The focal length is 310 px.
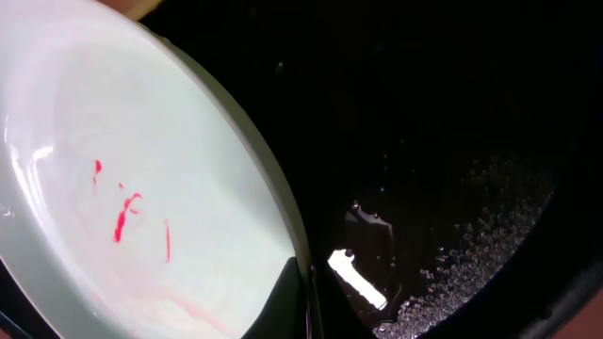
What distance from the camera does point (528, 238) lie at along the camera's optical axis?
11.5 cm

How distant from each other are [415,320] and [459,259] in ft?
0.120

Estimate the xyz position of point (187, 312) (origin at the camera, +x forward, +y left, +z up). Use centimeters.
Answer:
(14.0, 5.1, -6.6)

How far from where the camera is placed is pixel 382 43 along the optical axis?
0.355 feet

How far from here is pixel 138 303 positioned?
0.485ft

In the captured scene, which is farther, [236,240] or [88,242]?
[88,242]

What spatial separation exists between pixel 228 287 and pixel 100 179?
7.5 cm

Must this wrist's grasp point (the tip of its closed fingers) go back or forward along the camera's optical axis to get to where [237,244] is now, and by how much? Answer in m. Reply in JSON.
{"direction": "forward", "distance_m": 0.024}

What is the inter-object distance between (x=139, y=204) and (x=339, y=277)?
9.5cm

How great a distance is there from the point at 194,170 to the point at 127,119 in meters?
0.035

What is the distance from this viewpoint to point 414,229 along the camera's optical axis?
0.126 m

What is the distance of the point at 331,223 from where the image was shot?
0.133 m

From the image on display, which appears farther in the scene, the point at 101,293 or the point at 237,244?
the point at 101,293

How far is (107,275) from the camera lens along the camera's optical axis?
15.0 centimetres

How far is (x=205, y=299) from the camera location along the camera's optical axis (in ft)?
0.441

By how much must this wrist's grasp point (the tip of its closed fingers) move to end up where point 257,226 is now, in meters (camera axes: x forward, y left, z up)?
(0.018, 0.015, 0.013)

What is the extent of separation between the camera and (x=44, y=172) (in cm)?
14.3

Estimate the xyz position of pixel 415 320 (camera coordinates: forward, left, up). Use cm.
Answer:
(13.7, -5.3, -6.9)

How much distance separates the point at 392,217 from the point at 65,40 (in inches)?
5.77

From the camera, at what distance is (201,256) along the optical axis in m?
0.129

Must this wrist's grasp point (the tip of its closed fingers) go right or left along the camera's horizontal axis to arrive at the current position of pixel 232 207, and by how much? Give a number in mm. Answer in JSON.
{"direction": "left", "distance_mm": 25}

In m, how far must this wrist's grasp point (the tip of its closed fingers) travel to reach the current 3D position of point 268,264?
0.021

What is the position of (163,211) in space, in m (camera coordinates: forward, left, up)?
(0.130, 0.058, -0.018)

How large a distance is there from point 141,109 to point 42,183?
74 mm

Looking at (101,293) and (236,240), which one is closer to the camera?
(236,240)
